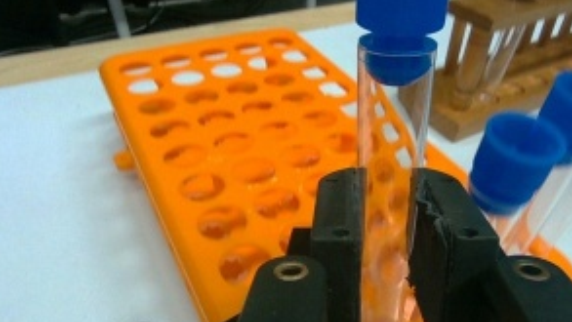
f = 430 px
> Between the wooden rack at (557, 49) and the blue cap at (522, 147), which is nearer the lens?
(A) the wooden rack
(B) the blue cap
B
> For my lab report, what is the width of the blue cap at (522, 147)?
1.4 cm
